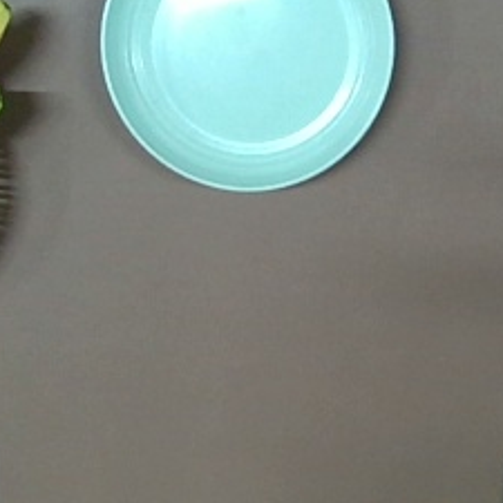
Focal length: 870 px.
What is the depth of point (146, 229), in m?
0.63
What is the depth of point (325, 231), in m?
0.63
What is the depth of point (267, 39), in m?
0.60
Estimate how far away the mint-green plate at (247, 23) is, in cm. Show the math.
Actual size ≈ 19.7 cm
Edge pixels: (101, 43), (392, 43)
Size in pixels = 392 − 101 = 291 px
Depth = focal length × actual size ÷ size in pixels = 870 × 19.7 ÷ 291 = 58.9 cm
